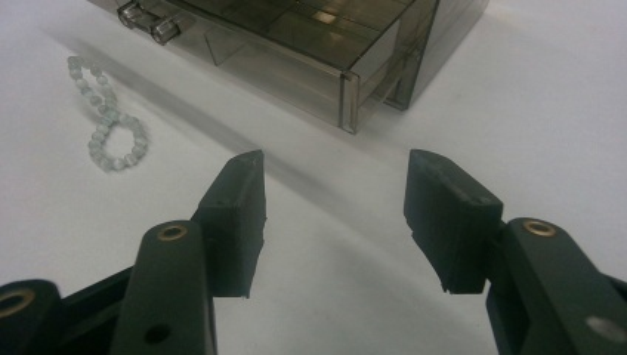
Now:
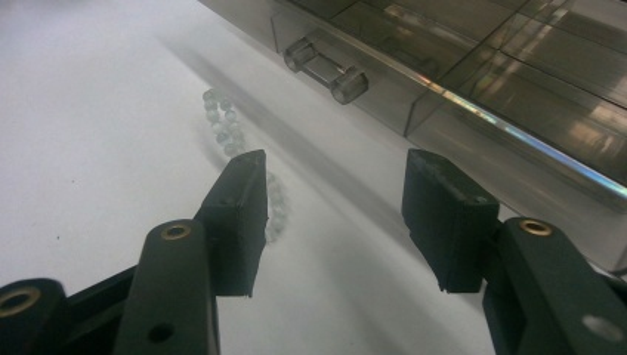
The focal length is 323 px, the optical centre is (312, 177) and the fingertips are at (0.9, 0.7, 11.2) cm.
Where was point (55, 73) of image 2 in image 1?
out of view
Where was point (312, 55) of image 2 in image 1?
[141, 13]
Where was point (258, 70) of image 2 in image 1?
[132, 46]
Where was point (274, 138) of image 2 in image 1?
[142, 94]
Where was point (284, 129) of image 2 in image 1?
[154, 88]
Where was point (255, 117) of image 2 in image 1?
[127, 81]
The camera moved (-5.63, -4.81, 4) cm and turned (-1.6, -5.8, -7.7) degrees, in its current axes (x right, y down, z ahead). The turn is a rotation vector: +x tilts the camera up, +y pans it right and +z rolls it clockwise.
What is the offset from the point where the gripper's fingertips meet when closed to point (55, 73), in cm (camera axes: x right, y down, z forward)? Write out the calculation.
In image 1: out of view, so can't triangulate
Depth ≈ 19.7 cm
Right of the camera ≈ -15.9 cm
Down from the camera ≈ -6.4 cm
From the fingertips = (right, down, depth) - fingertips = (-15.9, -6.4, 19.7) - (0.9, 0.7, 11.2) = (-16.8, -7.1, 8.5) cm
Between the fingers? no
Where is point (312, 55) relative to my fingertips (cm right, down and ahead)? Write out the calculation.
In image 1: (141, 13)
Lens distortion: small
Without the rotation = (141, 13) rotated by (1.6, 5.8, 7.7) degrees = (201, -10)
Parallax in x = 201 - 312 = -111 px
Pixels from centre = 201 - 312 = -111 px
Depth = (focal length × move right - pixels from centre × move ahead) / parallax = (323 × (-5.63) - (-111) × 4) / (-111) = (-1818.49 - (-444)) / (-111) = -1374.49 / (-111) = 12.4 cm
Right of the camera = (x - centre x) × depth / focal length = (312 - 312) × 12.4 / 323 = 0.0 cm
Down from the camera = (y - centre y) × depth / focal length = (55 - 177) × 12.4 / 323 = -4.7 cm
From the fingertips = (right, down, depth) - fingertips = (0.0, -4.7, 12.4) - (0.9, 0.7, 11.2) = (-0.9, -5.4, 1.2) cm
Between the fingers? no
